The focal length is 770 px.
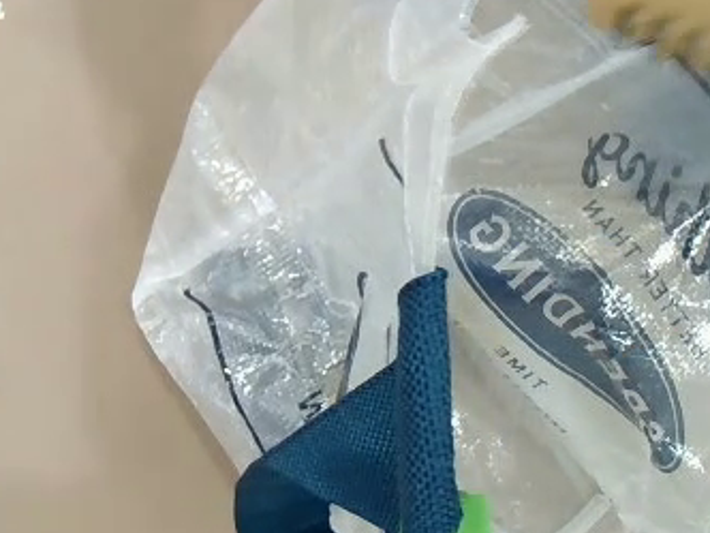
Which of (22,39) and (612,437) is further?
(22,39)

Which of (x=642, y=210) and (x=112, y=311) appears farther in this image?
(x=112, y=311)

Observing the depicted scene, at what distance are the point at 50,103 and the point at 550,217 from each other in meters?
0.270

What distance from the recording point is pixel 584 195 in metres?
0.238

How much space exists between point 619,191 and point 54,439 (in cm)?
27.7

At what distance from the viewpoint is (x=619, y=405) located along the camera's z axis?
0.236 m

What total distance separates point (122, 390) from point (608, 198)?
0.805 ft

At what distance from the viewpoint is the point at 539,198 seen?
23.9cm

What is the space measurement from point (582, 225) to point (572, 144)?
27 millimetres

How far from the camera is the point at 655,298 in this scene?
0.233 meters

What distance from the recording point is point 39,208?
1.206 feet

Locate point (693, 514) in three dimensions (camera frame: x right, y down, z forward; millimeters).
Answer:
(114, 84, 235)

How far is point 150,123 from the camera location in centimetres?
39.2

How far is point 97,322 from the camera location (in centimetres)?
36.6

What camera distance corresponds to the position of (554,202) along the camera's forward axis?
0.238m

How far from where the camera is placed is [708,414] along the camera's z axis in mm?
233

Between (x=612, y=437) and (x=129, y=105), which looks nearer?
(x=612, y=437)

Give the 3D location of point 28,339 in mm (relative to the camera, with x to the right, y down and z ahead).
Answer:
(-160, 31, 355)

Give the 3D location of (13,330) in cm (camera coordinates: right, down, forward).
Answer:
(-16.7, 2.6, 35.3)

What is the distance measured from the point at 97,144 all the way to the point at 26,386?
0.124 m

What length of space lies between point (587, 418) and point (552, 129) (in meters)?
0.094
